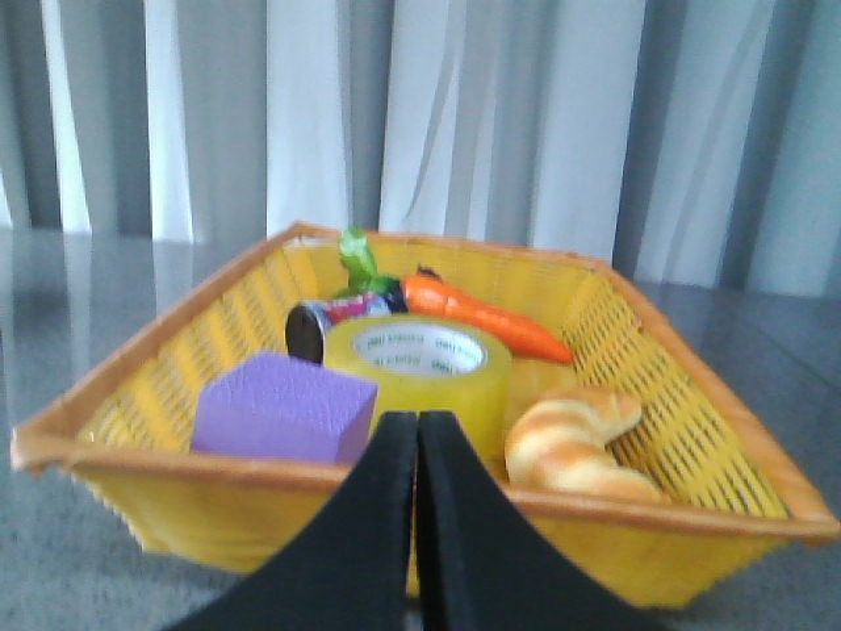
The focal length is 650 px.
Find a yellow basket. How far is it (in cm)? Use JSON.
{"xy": [217, 512], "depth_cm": 24.8}
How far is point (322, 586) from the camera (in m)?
0.06
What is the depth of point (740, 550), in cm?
23.0
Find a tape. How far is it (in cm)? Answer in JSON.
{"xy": [427, 362], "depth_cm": 41.3}
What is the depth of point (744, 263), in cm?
78.8
